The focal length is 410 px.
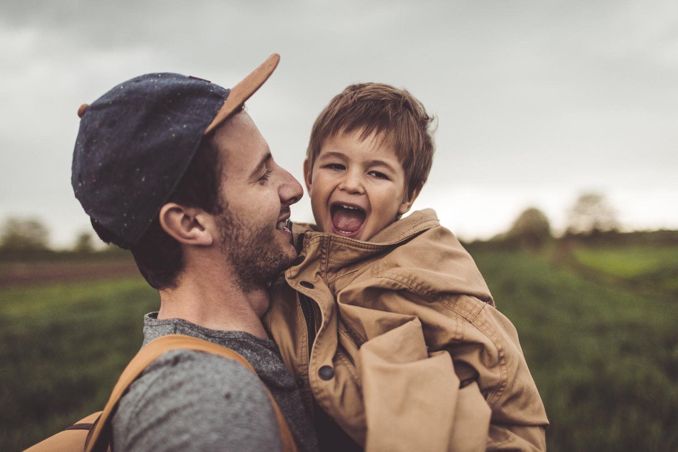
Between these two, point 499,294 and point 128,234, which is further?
point 499,294

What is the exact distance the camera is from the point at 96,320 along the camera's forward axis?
8.80 m

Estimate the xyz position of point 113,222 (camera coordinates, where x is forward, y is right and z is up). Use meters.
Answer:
(1.65, -0.91, 0.01)

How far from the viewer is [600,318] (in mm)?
8562

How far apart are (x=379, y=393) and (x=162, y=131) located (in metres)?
1.27

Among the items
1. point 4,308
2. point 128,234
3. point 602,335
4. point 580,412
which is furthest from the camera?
point 4,308

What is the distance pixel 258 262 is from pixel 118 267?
35.3 m

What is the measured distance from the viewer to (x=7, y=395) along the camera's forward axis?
4355 mm

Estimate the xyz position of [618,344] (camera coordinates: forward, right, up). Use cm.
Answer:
(654, 448, -190)

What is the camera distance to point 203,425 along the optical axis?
113cm

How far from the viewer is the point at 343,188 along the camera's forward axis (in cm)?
229

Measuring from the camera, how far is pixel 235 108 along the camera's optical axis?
1666 millimetres

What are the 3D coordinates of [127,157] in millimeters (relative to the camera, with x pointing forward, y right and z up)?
(1573, -816, 262)

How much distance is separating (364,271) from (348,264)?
0.34 feet

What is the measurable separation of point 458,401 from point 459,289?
0.44 metres

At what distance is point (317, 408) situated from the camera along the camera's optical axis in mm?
1741

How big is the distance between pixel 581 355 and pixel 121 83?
649 cm

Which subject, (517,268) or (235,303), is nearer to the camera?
(235,303)

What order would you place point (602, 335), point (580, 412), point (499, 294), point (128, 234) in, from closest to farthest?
point (128, 234), point (580, 412), point (602, 335), point (499, 294)

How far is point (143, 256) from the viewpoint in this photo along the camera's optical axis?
173 centimetres

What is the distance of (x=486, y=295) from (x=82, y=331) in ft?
26.8

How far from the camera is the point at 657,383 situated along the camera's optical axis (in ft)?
15.3
